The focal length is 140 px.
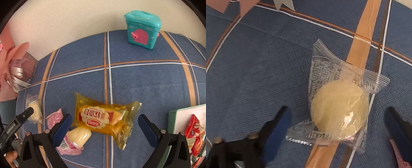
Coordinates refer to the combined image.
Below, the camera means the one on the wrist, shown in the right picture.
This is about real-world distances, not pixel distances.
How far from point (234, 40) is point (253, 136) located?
0.541 ft

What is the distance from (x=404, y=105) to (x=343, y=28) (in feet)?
0.454

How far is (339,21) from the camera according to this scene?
18.4cm

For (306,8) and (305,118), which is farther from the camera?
(306,8)

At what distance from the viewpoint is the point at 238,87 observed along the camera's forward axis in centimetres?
15.9

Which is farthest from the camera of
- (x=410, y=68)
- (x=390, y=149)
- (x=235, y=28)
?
(x=235, y=28)

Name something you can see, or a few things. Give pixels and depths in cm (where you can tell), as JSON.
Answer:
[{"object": "blue checked cloth", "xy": [249, 64], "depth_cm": 16.8}, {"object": "clear wrapper", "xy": [339, 114]}]

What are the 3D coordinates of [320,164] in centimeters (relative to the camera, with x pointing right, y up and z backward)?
(0.9, -8.9, -13.1)

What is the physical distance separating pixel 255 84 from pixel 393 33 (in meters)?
0.218

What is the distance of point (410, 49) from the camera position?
166mm

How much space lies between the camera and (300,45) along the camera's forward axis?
0.173 m

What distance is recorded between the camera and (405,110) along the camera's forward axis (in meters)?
0.141

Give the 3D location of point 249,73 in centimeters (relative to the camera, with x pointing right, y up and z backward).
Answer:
(-7.9, 1.2, -16.4)

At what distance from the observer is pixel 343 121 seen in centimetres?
10.4

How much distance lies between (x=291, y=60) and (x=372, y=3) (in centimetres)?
18.3

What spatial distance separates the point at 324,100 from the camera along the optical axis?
11.1cm

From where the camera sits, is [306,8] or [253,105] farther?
[306,8]

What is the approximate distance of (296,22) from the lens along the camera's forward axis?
18.5cm
